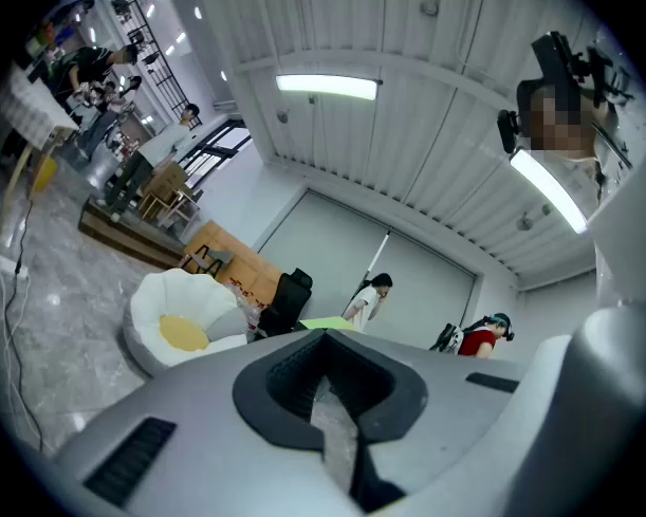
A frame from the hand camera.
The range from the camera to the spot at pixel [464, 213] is 1.67 metres.
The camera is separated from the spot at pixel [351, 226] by 2.55 metres.
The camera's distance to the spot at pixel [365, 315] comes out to 1.46 metres.
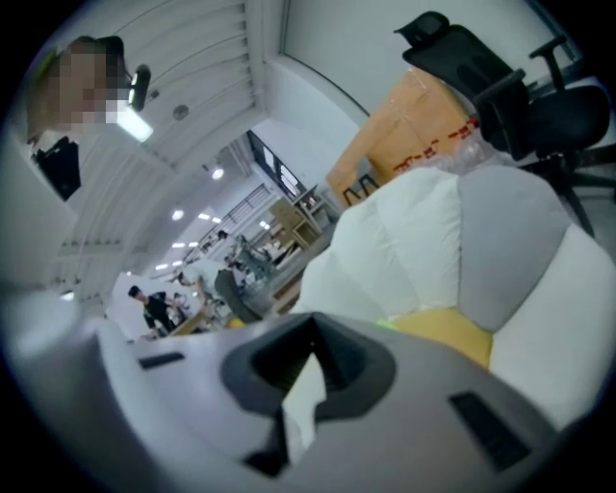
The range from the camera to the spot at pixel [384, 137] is 0.99 metres.
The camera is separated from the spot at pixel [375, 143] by 1.10 metres.
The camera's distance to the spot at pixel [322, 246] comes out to 2.03 metres.
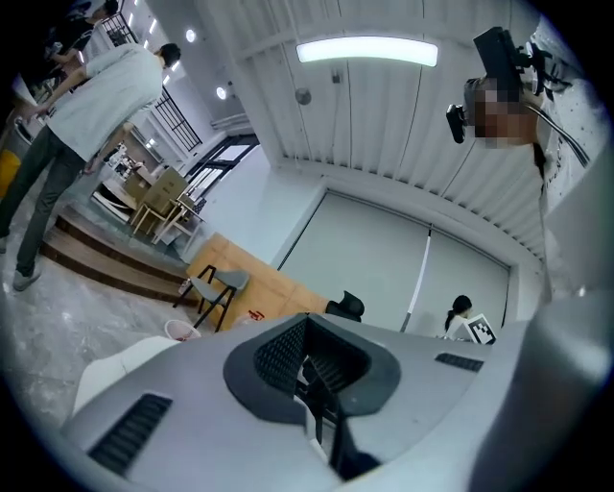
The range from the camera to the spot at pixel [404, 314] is 1.33 metres.
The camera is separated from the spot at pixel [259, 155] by 2.95 metres.
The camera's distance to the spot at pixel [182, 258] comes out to 1.85 metres.
